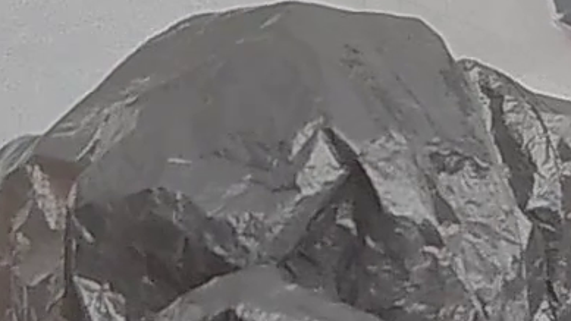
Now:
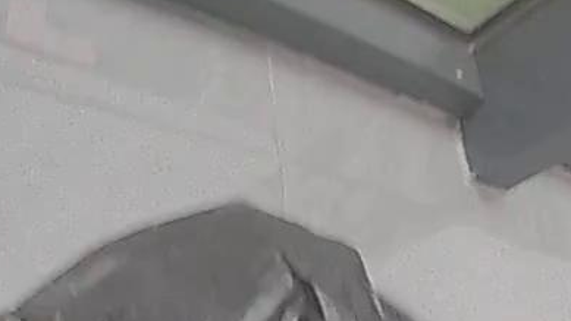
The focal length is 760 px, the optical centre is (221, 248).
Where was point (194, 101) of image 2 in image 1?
out of view
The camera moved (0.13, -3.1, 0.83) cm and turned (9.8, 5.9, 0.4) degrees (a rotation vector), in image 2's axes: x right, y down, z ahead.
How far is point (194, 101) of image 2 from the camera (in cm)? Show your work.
Match in image 1: out of view, so can't triangulate
Estimated depth: about 60.9 cm
